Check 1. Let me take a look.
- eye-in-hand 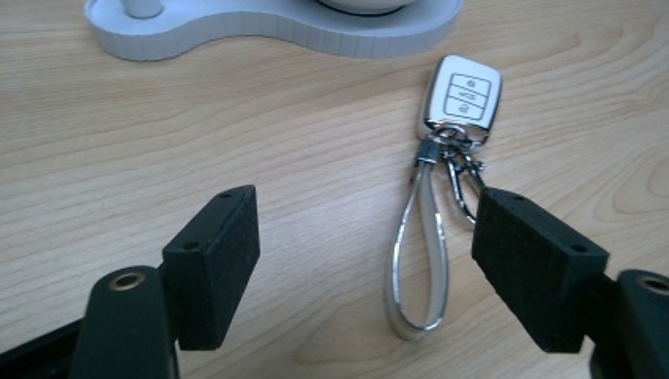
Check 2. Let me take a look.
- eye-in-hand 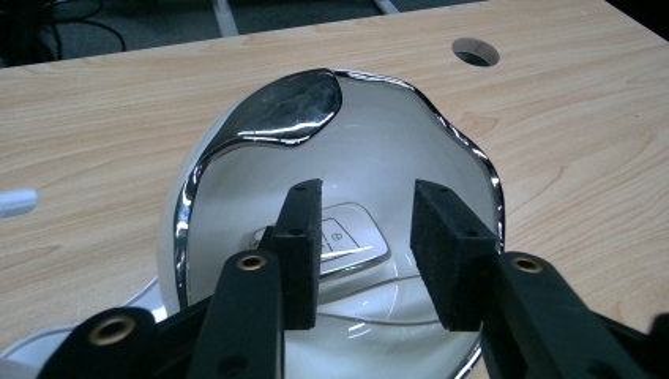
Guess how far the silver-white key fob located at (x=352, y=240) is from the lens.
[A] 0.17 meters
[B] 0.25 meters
[A] 0.17 meters
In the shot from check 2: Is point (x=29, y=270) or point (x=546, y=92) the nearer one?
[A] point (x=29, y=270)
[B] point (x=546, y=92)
[A] point (x=29, y=270)
